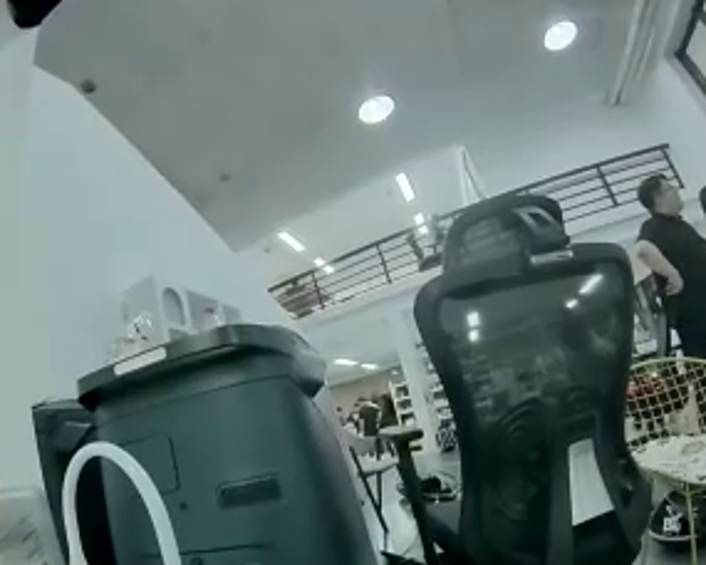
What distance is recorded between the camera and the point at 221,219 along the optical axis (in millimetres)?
6120

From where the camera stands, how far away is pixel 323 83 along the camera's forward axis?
5.071 meters

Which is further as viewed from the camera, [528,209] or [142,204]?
[142,204]

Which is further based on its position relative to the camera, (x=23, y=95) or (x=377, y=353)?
(x=377, y=353)

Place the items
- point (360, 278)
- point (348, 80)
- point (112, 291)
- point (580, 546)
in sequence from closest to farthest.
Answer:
1. point (580, 546)
2. point (112, 291)
3. point (348, 80)
4. point (360, 278)

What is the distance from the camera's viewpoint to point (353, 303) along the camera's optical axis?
563.6 centimetres

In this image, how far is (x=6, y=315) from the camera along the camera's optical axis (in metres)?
0.575

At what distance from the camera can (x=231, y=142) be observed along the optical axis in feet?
17.697

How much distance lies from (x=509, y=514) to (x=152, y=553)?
0.764m

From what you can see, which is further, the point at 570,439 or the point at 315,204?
the point at 315,204

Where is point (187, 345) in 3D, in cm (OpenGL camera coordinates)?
(-30.4, -10.6, -64.1)

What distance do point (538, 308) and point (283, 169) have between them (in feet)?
18.573

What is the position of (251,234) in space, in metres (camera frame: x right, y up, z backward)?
(-1.661, 0.853, -6.288)

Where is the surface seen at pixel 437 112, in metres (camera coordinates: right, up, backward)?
(1.269, 2.520, -5.754)

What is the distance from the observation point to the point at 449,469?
3.577m

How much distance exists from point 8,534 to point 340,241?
6.335 meters

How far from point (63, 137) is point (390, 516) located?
11.861 feet

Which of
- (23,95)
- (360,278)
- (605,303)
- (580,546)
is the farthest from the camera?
(360,278)

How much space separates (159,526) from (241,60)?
5391mm

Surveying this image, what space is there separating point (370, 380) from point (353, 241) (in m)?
2.318

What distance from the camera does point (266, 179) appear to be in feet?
19.513

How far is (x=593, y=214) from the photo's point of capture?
16.559 feet

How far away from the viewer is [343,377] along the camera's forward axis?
5.287 m
